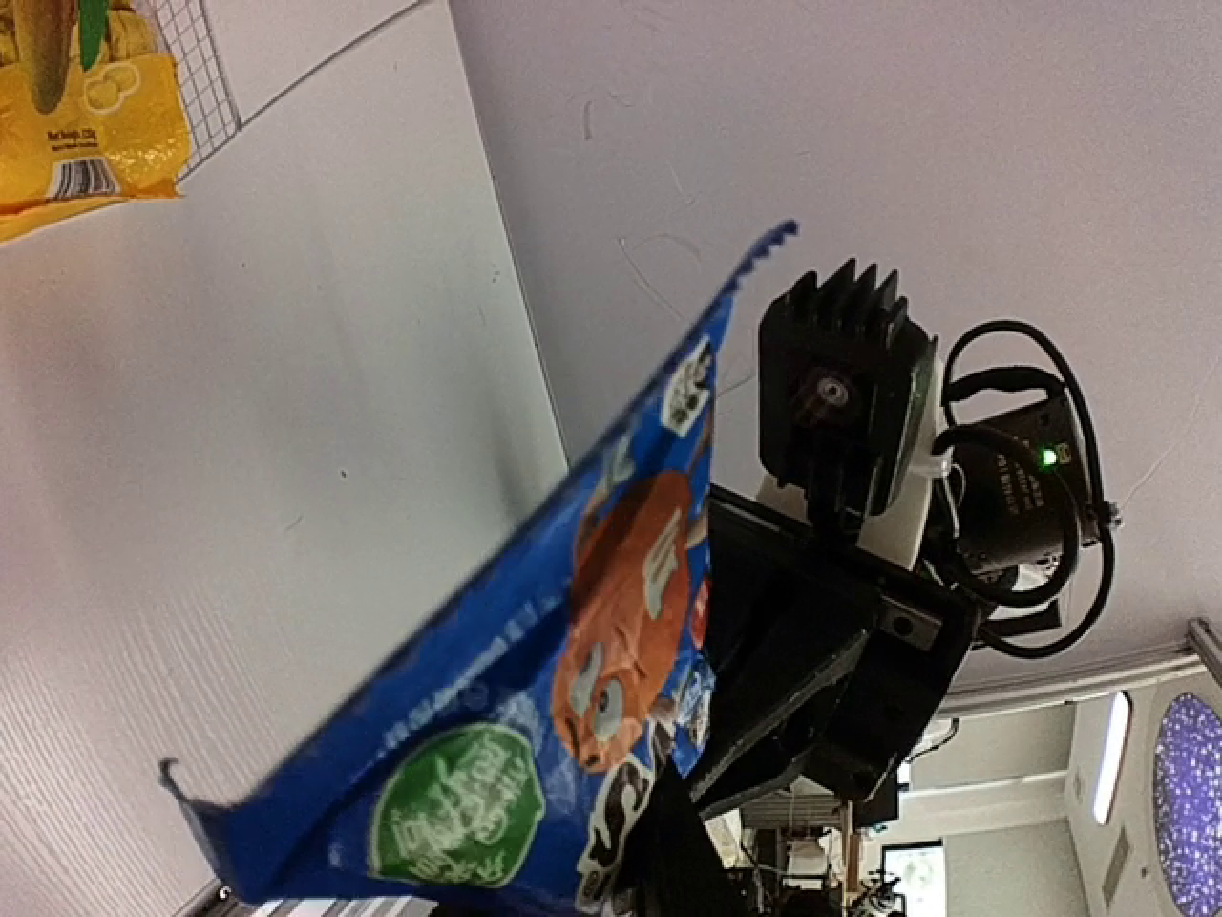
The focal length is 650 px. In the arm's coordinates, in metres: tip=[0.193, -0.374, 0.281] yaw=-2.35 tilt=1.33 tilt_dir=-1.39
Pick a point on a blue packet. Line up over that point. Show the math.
Blue packet: at (485, 772)
Spot straight below the gripper: (13, 684)
Error right in the picture ≈ -0.047 m, after correcting for the viewing angle (in raw pixels, the point is right of the landing spot)
Error up in the picture ≈ 0.002 m
Picture right, in the arm's axes = (cos(yaw), sin(yaw)) = (cos(-2.35), sin(-2.35)) = (-0.703, -0.711)
Picture up, in the arm's axes = (-sin(yaw), cos(yaw)) = (0.711, -0.703)
Move = error right · picture right + error up · picture up = -0.047 · (-0.703, -0.711) + 0.002 · (0.711, -0.703) = (0.034, 0.032) m
Goal = tip + move = (0.193, -0.374) + (0.034, 0.032) = (0.227, -0.342) m
Length of the move = √(0.034² + 0.032²) = 0.047 m
Already lined up (within 0.02 m)? 0.047 ≥ 0.02, so no
